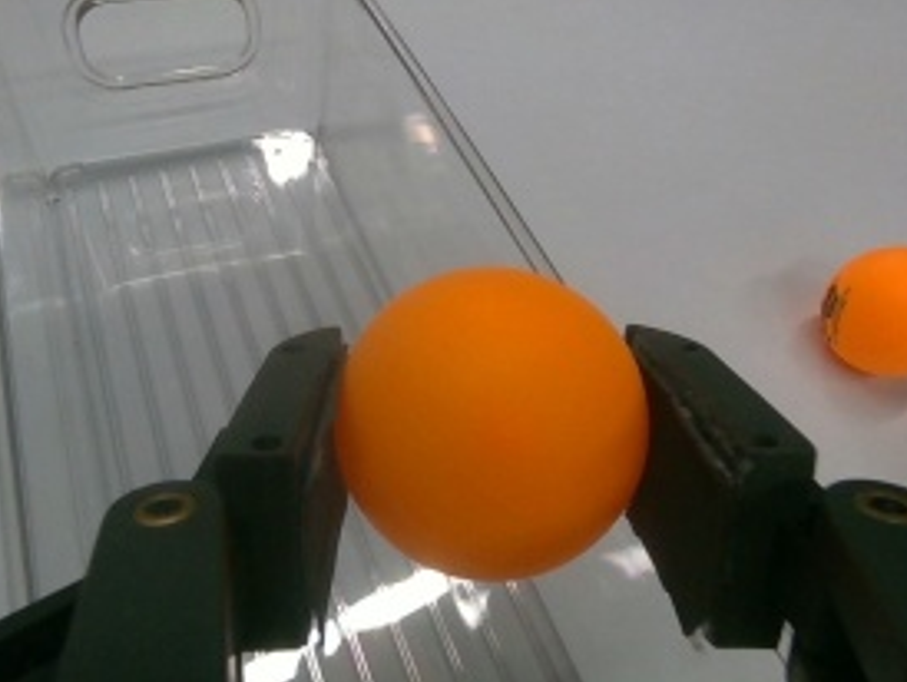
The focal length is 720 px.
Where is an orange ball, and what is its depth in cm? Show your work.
Position in the image: (494, 398)
Opposite edges: (335, 423), (647, 423)
Span in the image = 647 - 335 = 312 px
Physical span: about 3.7 cm
Distance = focal length * physical span / span in the image = 720 * 3.7 / 312 = 8.5 cm
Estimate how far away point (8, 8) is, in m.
0.191
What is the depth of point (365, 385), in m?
0.087
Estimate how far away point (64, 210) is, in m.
0.229
